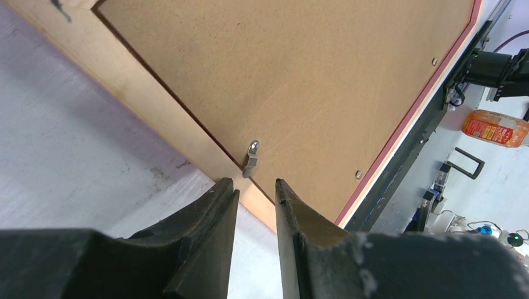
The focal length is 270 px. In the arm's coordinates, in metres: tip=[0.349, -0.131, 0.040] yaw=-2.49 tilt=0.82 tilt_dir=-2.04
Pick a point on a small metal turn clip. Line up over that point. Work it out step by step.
Small metal turn clip: pixel (251, 159)
Going straight down, the gripper lands at: (228, 166)
Offset right in the image ≈ 0.018 m
Offset up in the image ≈ -0.003 m
Image right, in the arm's axes = (cos(yaw), sin(yaw)) = (cos(-2.49), sin(-2.49)) = (-0.795, -0.606)
Image up, in the arm's axes = (-sin(yaw), cos(yaw)) = (0.606, -0.795)
Move = offset right * image right + offset up * image up = 0.018 * (-0.795, -0.606) + (-0.003) * (0.606, -0.795) = (-0.016, -0.009) m
Goal = tip + move = (0.349, -0.131) + (-0.016, -0.009) = (0.333, -0.140) m
Distance to move = sqrt((-0.016)^2 + (-0.009)^2) = 0.018 m
Already lined up (within 0.02 m)? 0.018 < 0.02, so yes
